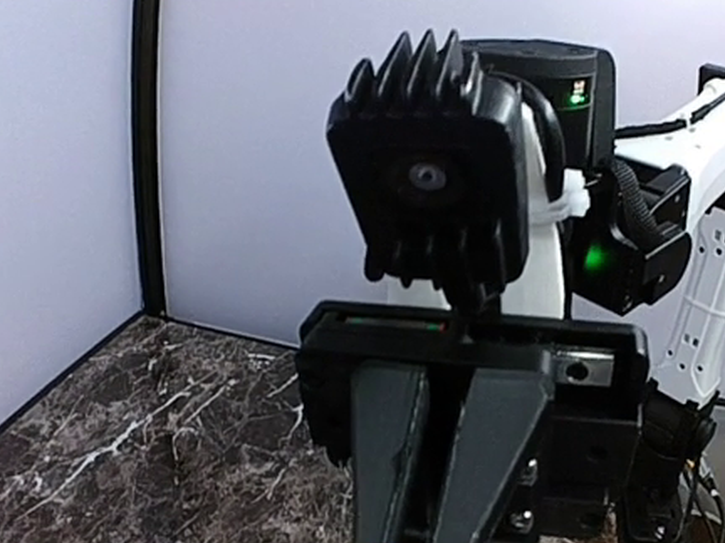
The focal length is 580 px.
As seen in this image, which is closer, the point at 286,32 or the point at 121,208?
the point at 286,32

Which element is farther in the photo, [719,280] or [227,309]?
[227,309]

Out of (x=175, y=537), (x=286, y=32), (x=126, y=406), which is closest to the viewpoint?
(x=175, y=537)

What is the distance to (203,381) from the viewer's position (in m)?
0.729

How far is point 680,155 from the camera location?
0.279 meters

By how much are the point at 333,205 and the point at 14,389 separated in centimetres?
50.6

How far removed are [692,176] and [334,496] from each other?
0.453 meters

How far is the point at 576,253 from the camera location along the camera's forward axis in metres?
0.246

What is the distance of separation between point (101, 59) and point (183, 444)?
0.531 meters

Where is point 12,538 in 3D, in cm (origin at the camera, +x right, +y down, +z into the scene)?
(-34.9, 25.3, 45.2)

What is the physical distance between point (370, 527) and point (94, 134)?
0.781 m

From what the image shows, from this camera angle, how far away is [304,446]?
0.628m

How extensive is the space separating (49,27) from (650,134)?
2.235 feet

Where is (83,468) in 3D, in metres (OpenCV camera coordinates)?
(-0.311, 0.210, 0.558)

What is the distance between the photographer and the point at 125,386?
70.2 centimetres

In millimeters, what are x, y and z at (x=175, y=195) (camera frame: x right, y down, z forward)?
(-300, -123, 888)

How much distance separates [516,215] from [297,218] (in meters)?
0.736

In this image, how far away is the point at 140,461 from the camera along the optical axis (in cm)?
57.9

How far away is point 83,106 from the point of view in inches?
28.01

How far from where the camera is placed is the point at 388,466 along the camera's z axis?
0.126 metres

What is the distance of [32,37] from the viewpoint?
1.928 feet

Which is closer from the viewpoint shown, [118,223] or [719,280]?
[719,280]

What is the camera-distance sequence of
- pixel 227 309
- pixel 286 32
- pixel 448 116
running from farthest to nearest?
pixel 227 309 → pixel 286 32 → pixel 448 116
